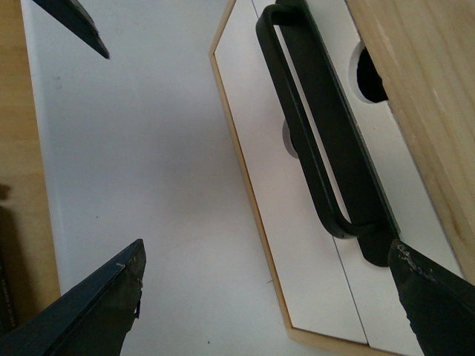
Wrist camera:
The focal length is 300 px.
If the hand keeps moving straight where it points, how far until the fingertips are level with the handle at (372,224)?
0.057 m more.
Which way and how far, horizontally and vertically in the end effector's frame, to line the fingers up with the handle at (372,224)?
Move 0.068 m to the right and 0.035 m down.
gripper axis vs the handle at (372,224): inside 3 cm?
No
